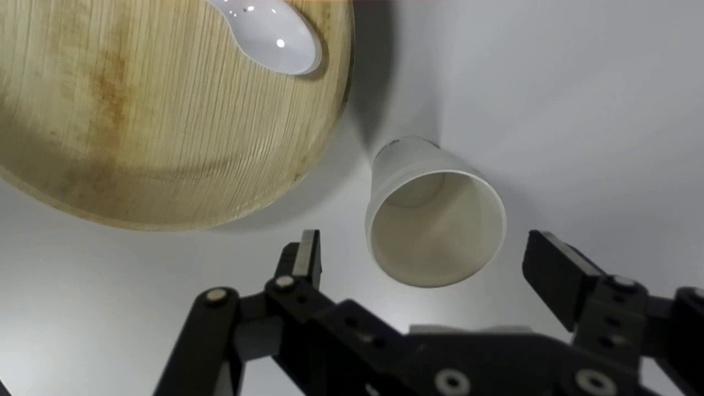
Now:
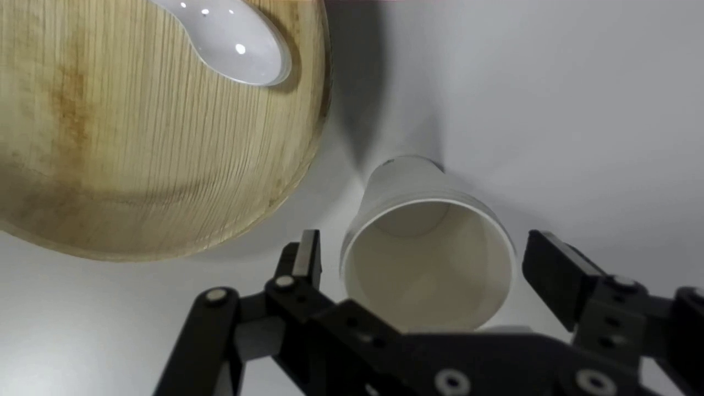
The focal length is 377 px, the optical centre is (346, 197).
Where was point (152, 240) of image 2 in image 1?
[186, 211]
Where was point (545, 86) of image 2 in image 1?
[526, 78]
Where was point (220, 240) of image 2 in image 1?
[250, 210]
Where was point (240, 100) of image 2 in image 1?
[268, 86]
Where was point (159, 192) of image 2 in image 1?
[189, 169]
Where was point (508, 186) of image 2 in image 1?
[493, 163]
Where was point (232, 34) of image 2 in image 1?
[271, 29]
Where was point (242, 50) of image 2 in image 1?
[281, 44]
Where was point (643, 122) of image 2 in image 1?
[602, 110]
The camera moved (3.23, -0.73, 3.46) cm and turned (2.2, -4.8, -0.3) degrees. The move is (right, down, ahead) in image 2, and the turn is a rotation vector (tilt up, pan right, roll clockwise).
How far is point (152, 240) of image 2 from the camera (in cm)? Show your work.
Match in image 1: (186, 211)
Lens distortion: small
Corrected for the turn = (186, 211) rotated by (-2.2, 4.8, 0.3) degrees = (222, 224)
Parallax in x = 222 - 152 = 70 px
Pixels from centre = 222 - 346 = -124 px
Depth = (focal length · move right - pixels from centre · move ahead) / parallax = (377 · 3.23 - (-124) · 3.46) / 70 = (1217.71 - (-429.04)) / 70 = 1646.75 / 70 = 23.5 cm
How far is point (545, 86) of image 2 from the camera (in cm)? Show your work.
Match in image 1: (526, 78)
Lens distortion: small
Corrected for the turn = (526, 78) rotated by (-2.2, 4.8, 0.3) degrees = (565, 90)
Parallax in x = 565 - 545 = 20 px
Pixels from centre = 565 - 346 = 219 px
Depth = (focal length · move right - pixels from centre · move ahead) / parallax = (377 · 3.23 - 219 · 3.46) / 20 = (1217.71 - 757.74) / 20 = 459.97 / 20 = 23.0 cm
